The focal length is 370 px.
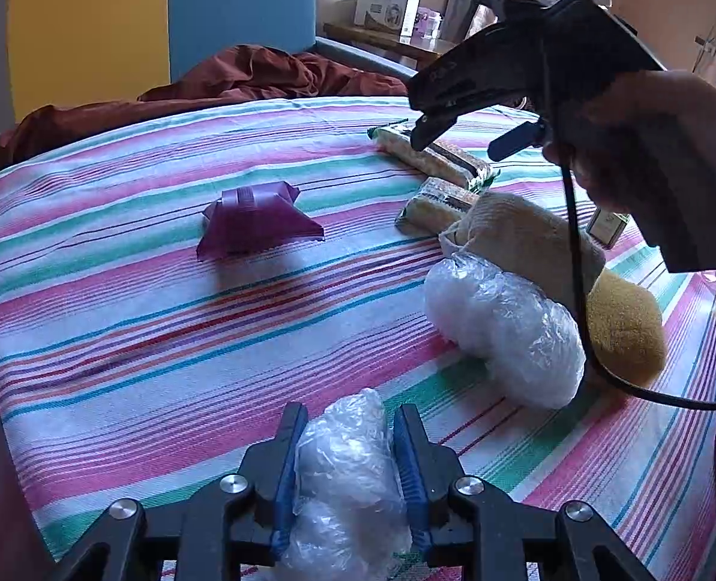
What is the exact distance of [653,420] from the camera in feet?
0.465

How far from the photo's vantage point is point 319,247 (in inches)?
7.52

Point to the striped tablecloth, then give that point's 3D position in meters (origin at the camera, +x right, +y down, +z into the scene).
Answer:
[141,331], at (-0.089, 0.016, 0.133)

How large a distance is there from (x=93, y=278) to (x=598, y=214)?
0.358 m

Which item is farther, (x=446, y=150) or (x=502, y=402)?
(x=446, y=150)

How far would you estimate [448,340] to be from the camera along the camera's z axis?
0.159 m

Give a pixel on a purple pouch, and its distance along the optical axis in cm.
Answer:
(255, 220), 15.5 cm

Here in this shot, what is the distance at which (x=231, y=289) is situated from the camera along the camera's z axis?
0.160 metres

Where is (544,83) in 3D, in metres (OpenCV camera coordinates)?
(0.089, -0.101, 0.139)

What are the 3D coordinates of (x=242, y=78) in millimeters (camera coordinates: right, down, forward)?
(-159, -301, 438)

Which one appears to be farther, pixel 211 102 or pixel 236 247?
pixel 211 102

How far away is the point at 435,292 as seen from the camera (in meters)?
0.147

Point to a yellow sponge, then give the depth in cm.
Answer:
[625,328], 13.8 cm

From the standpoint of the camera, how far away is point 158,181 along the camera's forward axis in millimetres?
215

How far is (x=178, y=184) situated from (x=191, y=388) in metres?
0.152

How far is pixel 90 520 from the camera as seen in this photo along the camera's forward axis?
75 millimetres

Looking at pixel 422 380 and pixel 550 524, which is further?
pixel 422 380

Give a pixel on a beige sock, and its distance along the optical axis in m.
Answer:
[526, 241], 0.150 m

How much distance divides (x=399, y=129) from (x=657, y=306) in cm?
23.4

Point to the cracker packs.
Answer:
[439,199]

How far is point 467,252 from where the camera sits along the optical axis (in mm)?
165

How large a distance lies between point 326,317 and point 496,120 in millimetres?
446
